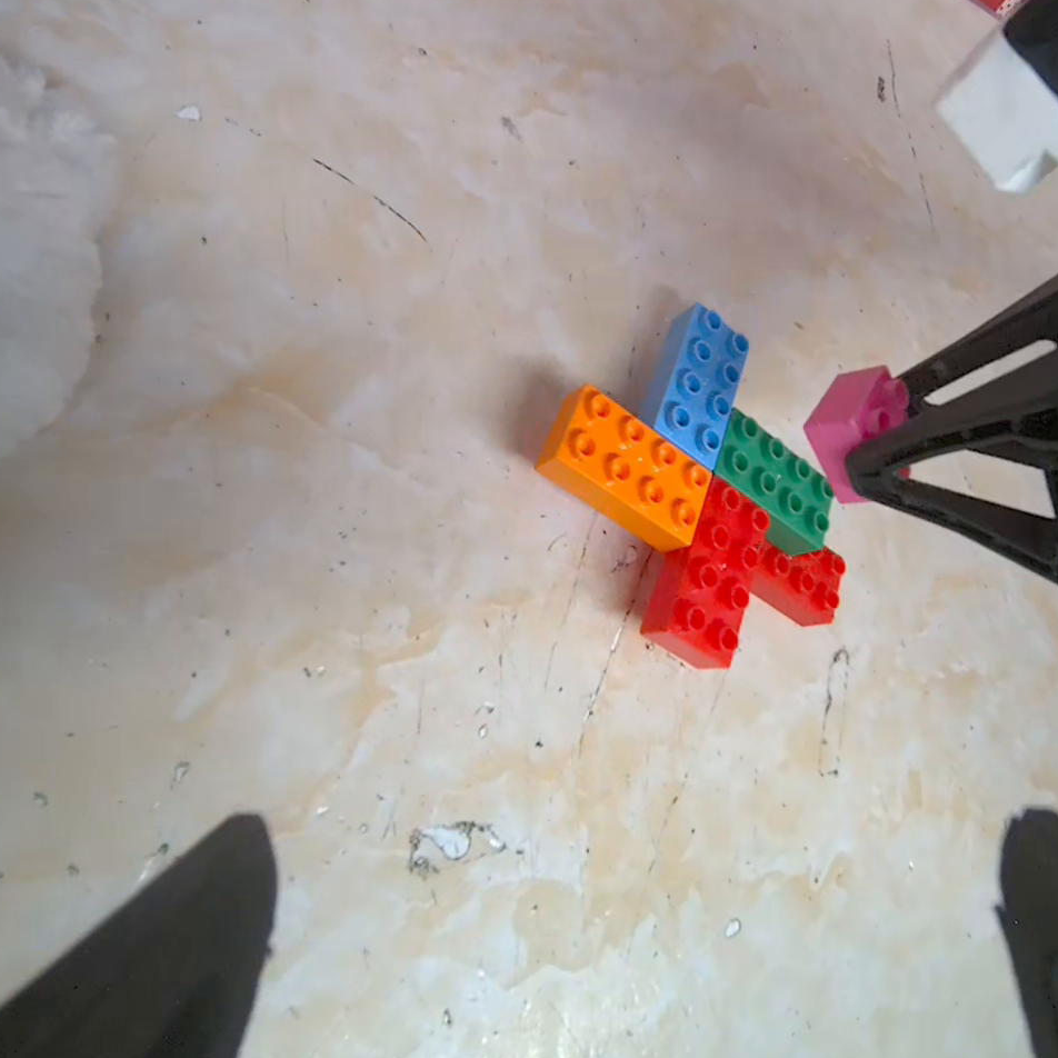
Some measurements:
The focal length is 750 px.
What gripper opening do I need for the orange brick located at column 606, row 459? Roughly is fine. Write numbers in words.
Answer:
three centimetres
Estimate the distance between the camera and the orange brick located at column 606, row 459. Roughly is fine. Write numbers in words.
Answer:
twenty-seven centimetres
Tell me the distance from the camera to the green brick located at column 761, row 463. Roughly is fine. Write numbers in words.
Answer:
thirty-two centimetres
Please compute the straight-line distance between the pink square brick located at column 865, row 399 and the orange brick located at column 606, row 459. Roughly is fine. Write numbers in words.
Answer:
nine centimetres
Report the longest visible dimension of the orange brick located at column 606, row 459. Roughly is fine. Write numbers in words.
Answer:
seven centimetres
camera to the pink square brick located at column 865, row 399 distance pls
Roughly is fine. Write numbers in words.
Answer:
twenty-five centimetres
